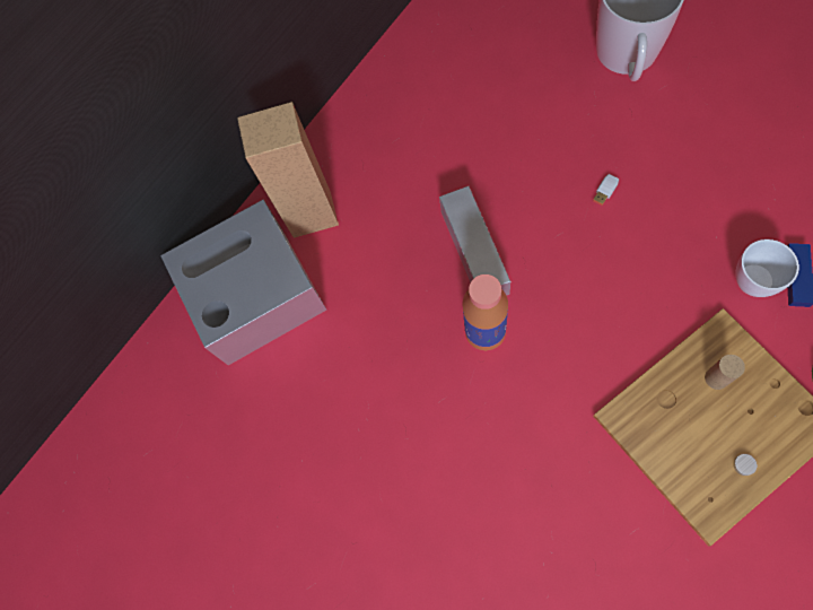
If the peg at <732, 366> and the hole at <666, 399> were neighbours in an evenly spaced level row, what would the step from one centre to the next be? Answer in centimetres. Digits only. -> 5.6
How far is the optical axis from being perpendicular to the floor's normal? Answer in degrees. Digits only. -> 70
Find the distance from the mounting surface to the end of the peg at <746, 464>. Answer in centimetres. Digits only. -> 0.6
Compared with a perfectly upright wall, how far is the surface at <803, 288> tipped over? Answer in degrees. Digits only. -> 90
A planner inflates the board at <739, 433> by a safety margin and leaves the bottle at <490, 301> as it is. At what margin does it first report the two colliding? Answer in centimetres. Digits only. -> 12.2
